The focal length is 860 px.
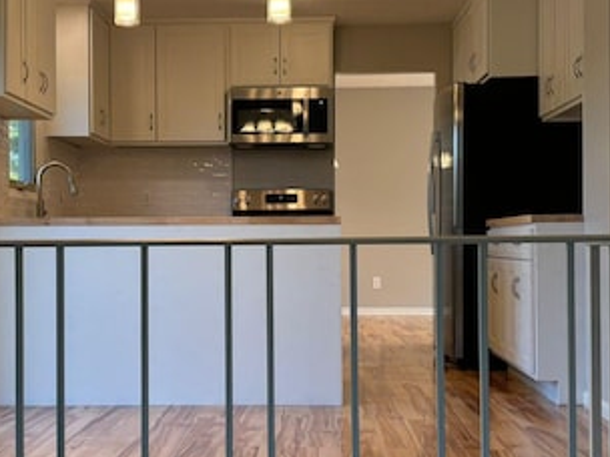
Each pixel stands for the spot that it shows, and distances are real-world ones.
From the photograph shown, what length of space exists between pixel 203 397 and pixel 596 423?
2.28 m

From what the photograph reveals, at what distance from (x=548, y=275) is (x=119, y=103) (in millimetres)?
3256

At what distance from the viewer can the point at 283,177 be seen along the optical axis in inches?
248

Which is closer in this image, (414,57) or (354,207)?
(414,57)

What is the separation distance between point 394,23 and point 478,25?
104cm

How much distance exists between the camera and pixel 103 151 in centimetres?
627

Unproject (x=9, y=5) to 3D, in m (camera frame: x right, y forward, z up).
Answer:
(-1.39, 4.02, 1.05)

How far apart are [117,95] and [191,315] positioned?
2569mm

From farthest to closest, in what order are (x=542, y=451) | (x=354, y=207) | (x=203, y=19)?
(x=354, y=207) → (x=203, y=19) → (x=542, y=451)

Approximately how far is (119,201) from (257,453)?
3.57 meters

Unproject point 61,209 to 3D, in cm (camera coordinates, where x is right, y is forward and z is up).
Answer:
(-172, 605, 13)

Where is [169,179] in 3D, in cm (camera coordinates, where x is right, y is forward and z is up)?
(-99, 630, 36)

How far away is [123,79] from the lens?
602 centimetres

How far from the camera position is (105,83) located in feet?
19.4

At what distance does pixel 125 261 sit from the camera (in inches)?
155

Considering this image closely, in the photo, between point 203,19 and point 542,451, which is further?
point 203,19

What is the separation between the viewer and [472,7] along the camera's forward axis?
5.49 metres

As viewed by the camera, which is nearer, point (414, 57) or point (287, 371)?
point (287, 371)

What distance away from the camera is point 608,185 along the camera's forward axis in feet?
12.1

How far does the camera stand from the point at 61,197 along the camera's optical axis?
604 cm

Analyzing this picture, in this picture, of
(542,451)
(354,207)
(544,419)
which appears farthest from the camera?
(354,207)

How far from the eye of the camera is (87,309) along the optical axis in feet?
12.9

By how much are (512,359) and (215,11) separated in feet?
9.88
